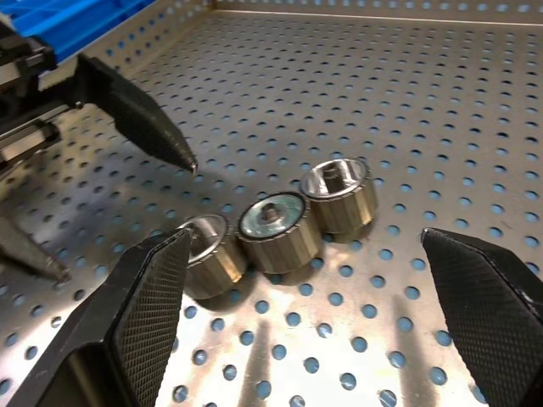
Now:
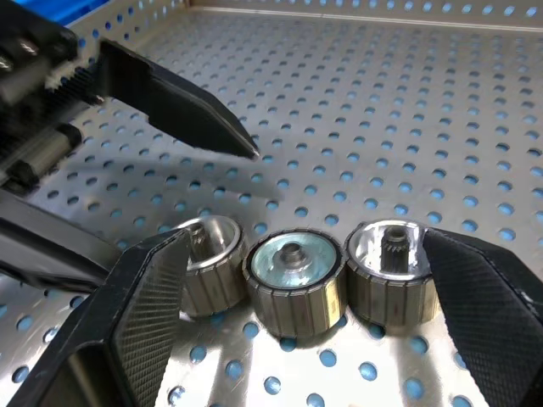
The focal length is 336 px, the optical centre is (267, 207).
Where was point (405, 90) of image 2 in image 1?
[399, 82]
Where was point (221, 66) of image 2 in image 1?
[237, 63]
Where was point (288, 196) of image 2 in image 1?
[285, 171]
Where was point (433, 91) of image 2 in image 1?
[424, 82]
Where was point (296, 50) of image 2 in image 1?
[305, 47]
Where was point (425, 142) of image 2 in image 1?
[408, 127]
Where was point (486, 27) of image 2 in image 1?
[484, 22]
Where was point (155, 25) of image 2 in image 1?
[182, 27]
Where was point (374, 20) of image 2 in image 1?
[380, 18]
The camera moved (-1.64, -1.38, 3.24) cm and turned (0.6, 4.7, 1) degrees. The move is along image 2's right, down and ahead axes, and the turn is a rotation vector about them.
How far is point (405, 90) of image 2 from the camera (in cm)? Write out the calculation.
In image 1: (399, 82)
Lens distortion: small
Without the rotation = (399, 82) rotated by (-0.6, -4.7, -1) degrees = (366, 87)
Shift in x = 366 - 405 = -39 px
Pixels from centre = 366 - 267 = 99 px
Depth = (focal length × move right - pixels from centre × move ahead) / shift = (336 × (-1.64) - 99 × 3.24) / (-39) = (-551.04 - 320.76) / (-39) = -871.8 / (-39) = 22.4 cm
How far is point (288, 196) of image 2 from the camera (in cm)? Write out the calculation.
In image 1: (285, 171)
Lens distortion: small
Without the rotation = (285, 171) rotated by (-0.6, -4.7, -1) degrees = (257, 175)
Shift in x = 257 - 288 = -31 px
Pixels from centre = 257 - 267 = -10 px
Depth = (focal length × move right - pixels from centre × move ahead) / shift = (336 × (-1.64) - (-10) × 3.24) / (-31) = (-551.04 - (-32.4)) / (-31) = -518.64 / (-31) = 16.7 cm
